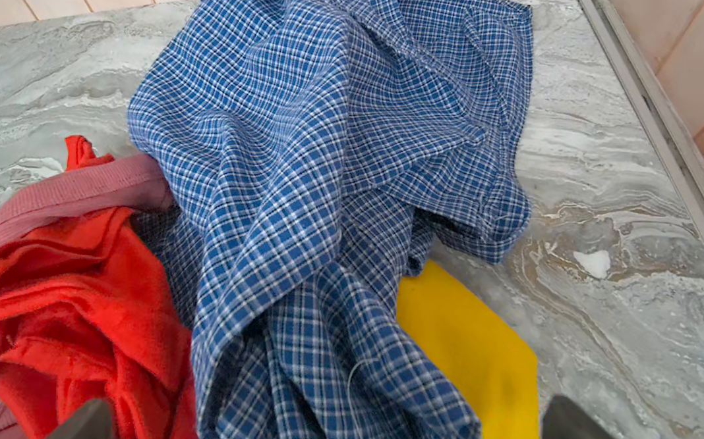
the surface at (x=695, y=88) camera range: 0.379m
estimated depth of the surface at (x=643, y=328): 0.280m
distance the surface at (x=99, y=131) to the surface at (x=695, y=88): 0.513m
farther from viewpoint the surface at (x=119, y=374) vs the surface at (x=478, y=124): the surface at (x=478, y=124)
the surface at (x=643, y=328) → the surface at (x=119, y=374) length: 0.283m
